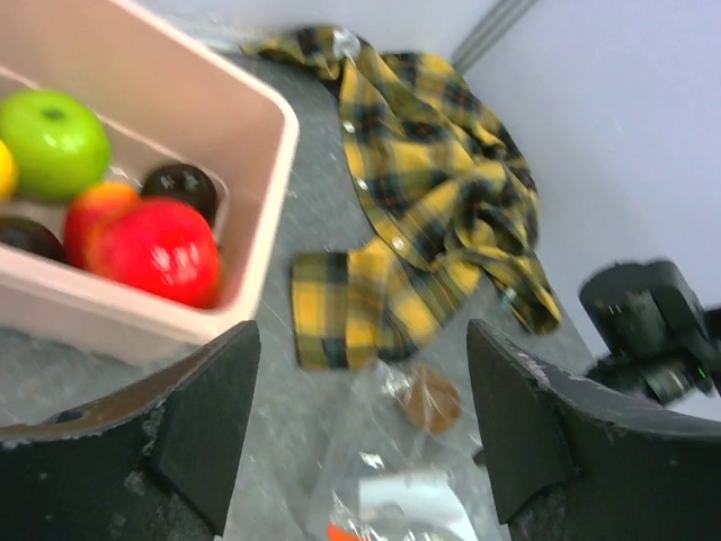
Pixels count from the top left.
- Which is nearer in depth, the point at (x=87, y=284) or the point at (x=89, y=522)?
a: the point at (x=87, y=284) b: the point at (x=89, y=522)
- b
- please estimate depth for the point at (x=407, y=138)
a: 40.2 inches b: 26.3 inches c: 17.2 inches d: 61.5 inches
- b
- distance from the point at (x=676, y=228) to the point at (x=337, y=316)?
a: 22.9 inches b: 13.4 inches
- a
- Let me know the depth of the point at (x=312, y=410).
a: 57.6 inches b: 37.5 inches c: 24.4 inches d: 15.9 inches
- d
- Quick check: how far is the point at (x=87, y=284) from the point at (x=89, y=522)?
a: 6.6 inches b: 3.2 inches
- a
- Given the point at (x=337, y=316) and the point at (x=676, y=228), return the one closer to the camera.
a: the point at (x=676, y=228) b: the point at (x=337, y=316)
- b
